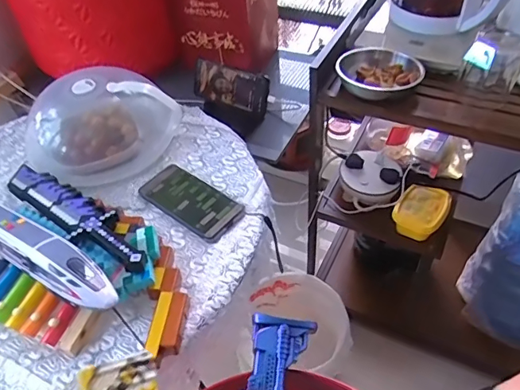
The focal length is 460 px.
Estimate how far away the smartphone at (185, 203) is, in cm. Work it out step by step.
Edge pixels: (150, 179), (230, 227)
Physical size across the view ≈ 13.0 cm
Size in the image = sqrt((230 - 150)^2 + (227 - 179)^2) = 93 px
Distance from the camera = focal length * physical size / size in the image = 460 * 13.0 / 93 = 64.3 cm
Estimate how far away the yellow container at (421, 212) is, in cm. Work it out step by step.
Edge pixels: (434, 187), (409, 238)
Physical size across the view ≈ 9.8 cm
Size in the image = sqrt((434 - 409)^2 + (238 - 187)^2) = 57 px
Distance from the camera = focal length * physical size / size in the image = 460 * 9.8 / 57 = 79.1 cm
